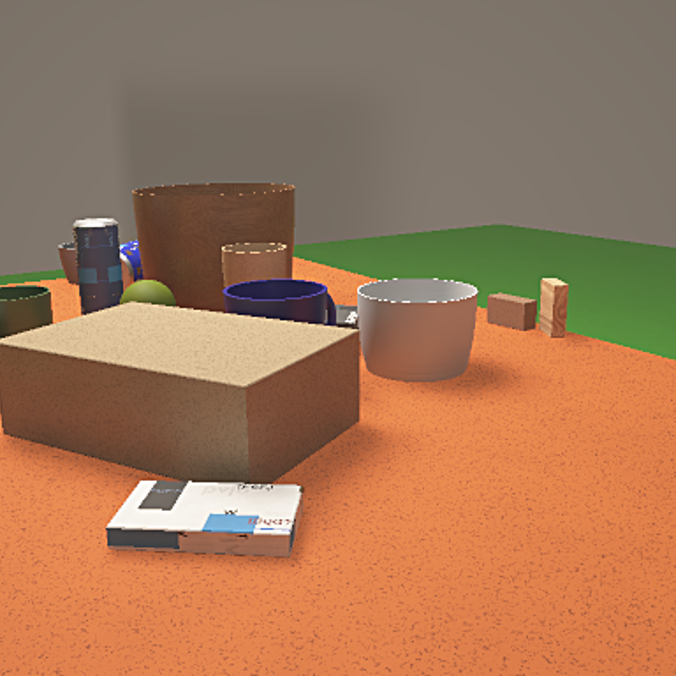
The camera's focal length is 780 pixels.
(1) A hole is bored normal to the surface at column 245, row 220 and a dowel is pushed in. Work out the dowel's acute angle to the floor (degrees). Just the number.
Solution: 2
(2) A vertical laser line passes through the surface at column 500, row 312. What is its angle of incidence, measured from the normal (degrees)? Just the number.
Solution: 90
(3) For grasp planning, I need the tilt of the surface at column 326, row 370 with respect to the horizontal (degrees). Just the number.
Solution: 90
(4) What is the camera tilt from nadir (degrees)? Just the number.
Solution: 75
